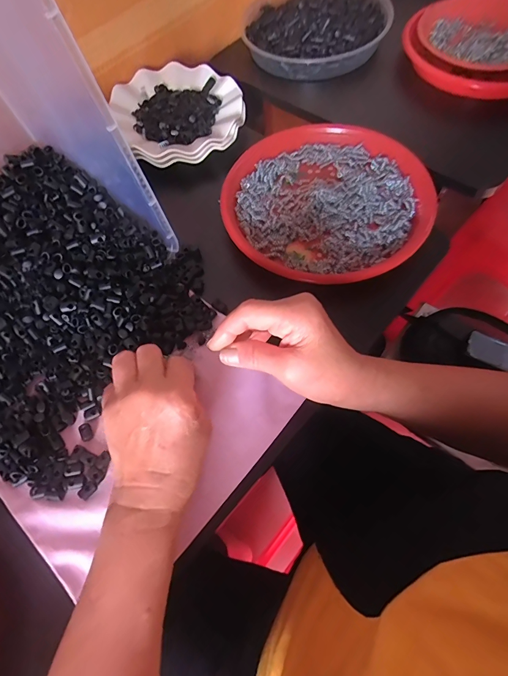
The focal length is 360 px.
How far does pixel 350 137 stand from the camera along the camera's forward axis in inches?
18.37

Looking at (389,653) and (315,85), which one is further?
(315,85)

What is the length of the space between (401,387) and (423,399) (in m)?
0.03

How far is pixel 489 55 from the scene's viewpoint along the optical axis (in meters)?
0.51

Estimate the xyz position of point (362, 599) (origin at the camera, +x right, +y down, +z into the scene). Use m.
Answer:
(0.144, 0.350, 0.486)

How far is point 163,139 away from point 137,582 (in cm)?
49.4

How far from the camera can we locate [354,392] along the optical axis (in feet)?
0.94

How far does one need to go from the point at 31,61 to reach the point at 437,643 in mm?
487

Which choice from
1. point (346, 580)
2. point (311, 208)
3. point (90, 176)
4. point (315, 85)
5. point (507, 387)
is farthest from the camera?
point (315, 85)

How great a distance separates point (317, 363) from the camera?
26.8 cm

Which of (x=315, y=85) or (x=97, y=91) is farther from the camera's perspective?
(x=315, y=85)

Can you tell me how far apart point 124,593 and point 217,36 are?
2.413 ft

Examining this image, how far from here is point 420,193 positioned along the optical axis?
42.7 centimetres

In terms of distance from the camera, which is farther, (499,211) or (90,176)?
(499,211)

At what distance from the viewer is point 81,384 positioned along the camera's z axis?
355 mm

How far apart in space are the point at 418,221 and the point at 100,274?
35.4cm

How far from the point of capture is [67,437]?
344 millimetres

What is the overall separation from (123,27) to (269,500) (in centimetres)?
98.7

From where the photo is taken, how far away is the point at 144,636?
0.22 m

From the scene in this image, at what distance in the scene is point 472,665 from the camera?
187mm

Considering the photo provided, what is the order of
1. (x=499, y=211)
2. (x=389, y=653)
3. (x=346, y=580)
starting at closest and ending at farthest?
1. (x=389, y=653)
2. (x=346, y=580)
3. (x=499, y=211)

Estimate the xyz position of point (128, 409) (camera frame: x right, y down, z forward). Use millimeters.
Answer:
(-95, 54, 276)

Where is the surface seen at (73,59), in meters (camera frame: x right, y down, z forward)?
(-0.132, -0.204, 0.266)
